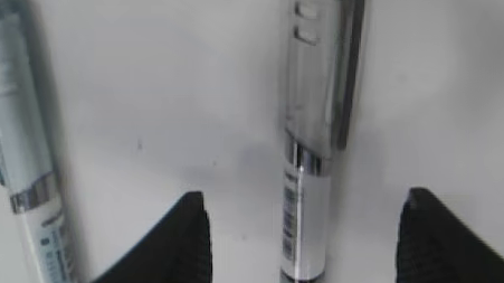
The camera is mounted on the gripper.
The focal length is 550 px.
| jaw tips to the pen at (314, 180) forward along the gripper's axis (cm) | 1.0 |
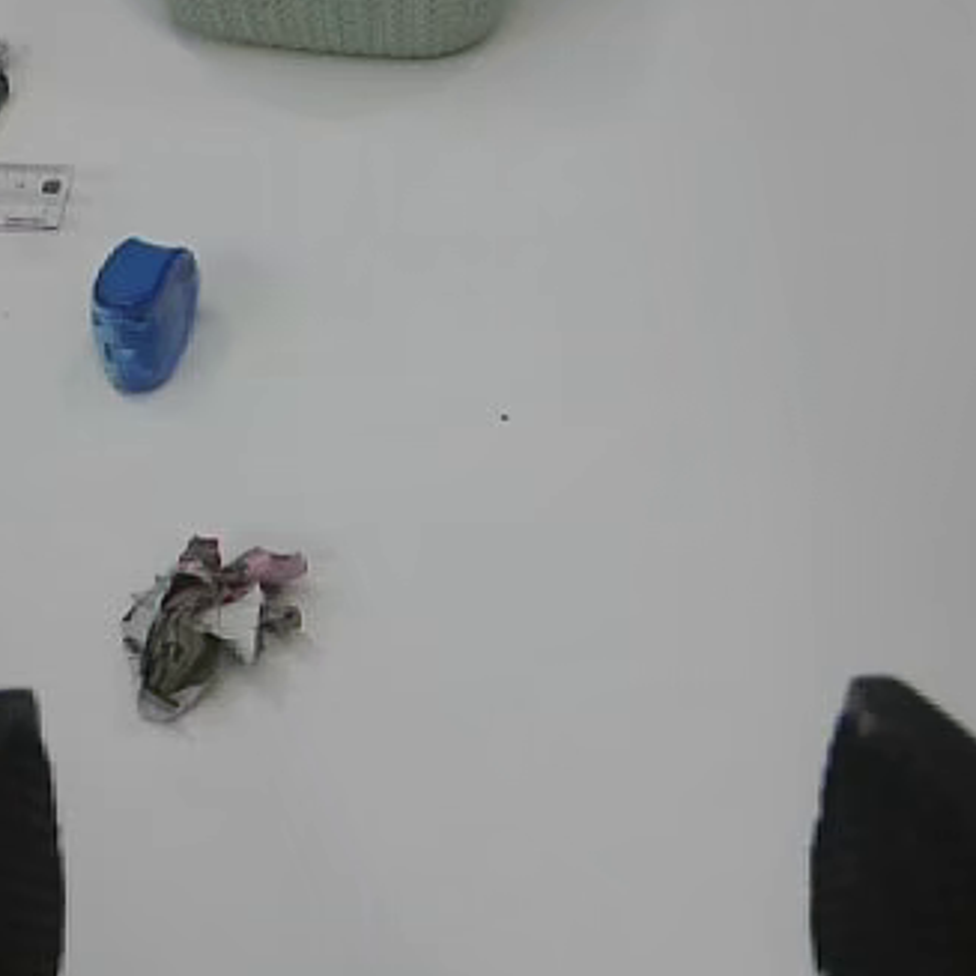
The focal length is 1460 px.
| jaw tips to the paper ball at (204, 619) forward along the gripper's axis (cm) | 20.5 |
